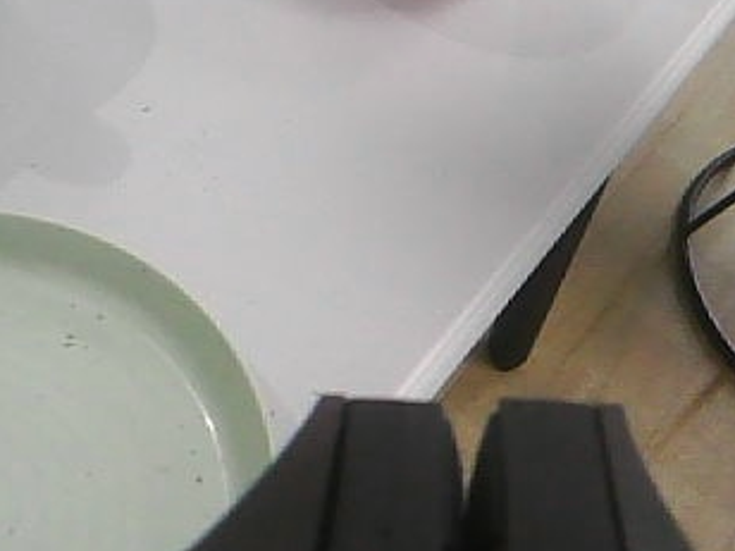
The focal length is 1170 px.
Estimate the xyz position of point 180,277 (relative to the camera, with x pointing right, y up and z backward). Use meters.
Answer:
(-0.062, -0.001, -0.397)

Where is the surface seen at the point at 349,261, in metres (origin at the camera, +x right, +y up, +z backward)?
(-0.006, 0.005, -0.412)

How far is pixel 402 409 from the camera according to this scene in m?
0.110

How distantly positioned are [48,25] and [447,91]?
153mm

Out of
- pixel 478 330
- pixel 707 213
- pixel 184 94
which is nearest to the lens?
pixel 478 330

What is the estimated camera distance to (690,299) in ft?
4.662

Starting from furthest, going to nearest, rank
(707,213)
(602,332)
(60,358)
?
(707,213) > (602,332) > (60,358)

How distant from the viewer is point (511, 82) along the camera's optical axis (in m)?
0.474

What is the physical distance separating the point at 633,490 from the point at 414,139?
1.179 feet

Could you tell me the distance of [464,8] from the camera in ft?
1.616

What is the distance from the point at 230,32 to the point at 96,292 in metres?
0.135

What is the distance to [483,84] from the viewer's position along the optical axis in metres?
0.470

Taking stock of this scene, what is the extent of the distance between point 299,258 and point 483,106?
0.108 m

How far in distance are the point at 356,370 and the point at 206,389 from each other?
51 millimetres

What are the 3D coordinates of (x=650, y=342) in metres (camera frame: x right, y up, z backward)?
(0.338, -0.080, -1.382)

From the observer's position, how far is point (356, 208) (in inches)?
16.74

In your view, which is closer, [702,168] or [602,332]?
[602,332]

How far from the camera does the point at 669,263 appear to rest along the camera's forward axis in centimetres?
145.4

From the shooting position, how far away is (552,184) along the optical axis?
44.8cm

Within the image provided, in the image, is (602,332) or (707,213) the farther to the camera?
(707,213)

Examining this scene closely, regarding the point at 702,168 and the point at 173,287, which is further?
the point at 702,168

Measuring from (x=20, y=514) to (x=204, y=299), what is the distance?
0.294 ft

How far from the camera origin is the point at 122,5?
460 millimetres
